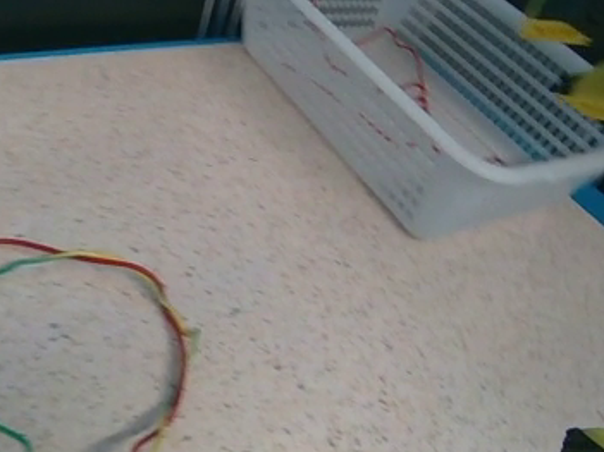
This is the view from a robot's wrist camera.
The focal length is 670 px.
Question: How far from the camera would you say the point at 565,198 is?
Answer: 25.6 in.

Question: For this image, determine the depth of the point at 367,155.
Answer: 20.9 in.

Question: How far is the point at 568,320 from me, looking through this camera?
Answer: 20.5 in.

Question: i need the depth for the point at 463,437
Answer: 16.0 in.

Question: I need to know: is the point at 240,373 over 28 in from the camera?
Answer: No.

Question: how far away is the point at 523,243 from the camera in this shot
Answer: 22.6 in.

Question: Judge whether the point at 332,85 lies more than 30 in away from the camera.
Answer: No.

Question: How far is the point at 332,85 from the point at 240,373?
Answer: 10.0 in.

